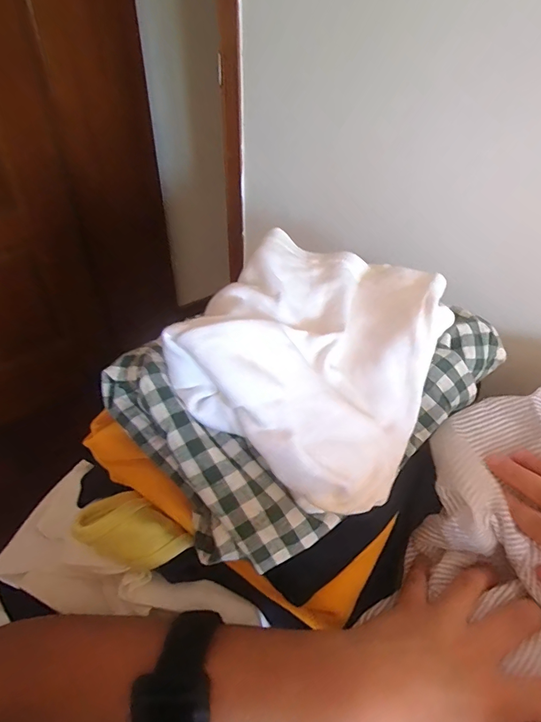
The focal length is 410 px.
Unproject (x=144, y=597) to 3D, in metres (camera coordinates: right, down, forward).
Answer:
(-0.073, 0.138, 0.239)

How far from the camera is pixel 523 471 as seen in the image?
0.254 metres

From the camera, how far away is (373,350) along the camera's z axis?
0.254 m

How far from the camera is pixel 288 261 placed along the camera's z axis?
0.981 ft

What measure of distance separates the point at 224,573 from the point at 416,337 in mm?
186

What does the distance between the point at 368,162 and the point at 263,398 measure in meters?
0.509

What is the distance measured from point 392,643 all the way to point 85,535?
0.559 feet

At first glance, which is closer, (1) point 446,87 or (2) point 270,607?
(2) point 270,607

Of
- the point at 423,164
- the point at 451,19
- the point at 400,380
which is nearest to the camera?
the point at 400,380

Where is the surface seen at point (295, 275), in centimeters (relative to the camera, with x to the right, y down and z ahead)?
(1.8, -6.2, 29.3)

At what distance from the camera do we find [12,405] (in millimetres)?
1314

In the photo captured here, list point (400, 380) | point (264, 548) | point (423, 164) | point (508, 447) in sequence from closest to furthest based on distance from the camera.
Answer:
point (264, 548) → point (400, 380) → point (508, 447) → point (423, 164)

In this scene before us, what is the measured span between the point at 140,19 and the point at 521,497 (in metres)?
1.273

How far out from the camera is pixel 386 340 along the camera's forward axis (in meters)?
0.253

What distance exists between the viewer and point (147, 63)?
1070 mm

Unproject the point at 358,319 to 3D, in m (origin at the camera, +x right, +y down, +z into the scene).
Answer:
(0.059, -0.028, 0.274)

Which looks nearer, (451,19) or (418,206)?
(451,19)

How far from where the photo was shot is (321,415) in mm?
216

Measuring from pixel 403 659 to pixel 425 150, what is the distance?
0.604 meters

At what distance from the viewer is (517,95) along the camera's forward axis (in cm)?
53.1

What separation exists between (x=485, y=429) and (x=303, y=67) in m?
0.477

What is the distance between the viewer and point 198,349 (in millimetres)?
212

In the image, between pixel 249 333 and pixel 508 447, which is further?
pixel 508 447
